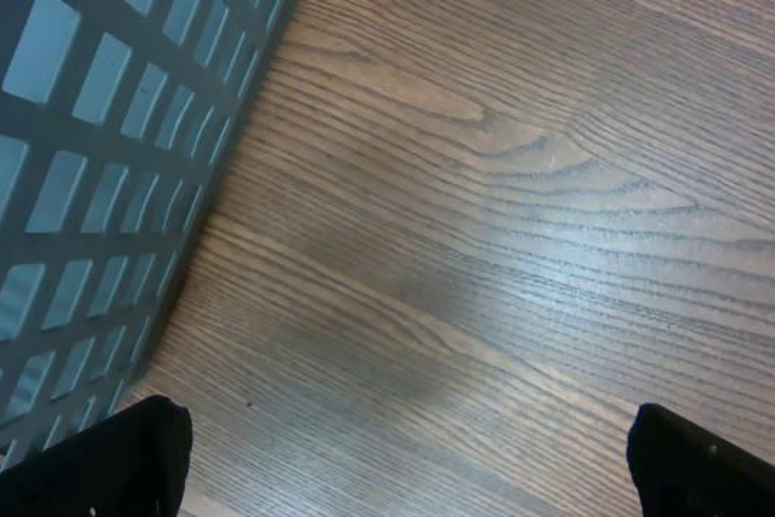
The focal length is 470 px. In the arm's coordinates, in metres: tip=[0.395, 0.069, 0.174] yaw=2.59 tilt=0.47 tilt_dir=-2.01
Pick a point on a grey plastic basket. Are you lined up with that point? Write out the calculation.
Grey plastic basket: at (102, 88)
Going straight down, the gripper lands at: (419, 319)
Gap right in the image ≈ -0.093 m
Gap up in the image ≈ 0.085 m
Image right, in the arm's axes = (cos(yaw), sin(yaw)) = (cos(2.59), sin(2.59)) = (-0.852, 0.524)
Image up, in the arm's axes = (-sin(yaw), cos(yaw)) = (-0.524, -0.852)
Move = gap right * image right + gap up * image up = -0.093 * (-0.852, 0.524) + 0.085 * (-0.524, -0.852) = (0.035, -0.121) m
Goal = tip + move = (0.395, 0.069) + (0.035, -0.121) = (0.430, -0.052) m
Distance to move = sqrt(0.035^2 + (-0.121)^2) = 0.126 m
Lined up (within 0.02 m)? 0.126 >= 0.02, so no
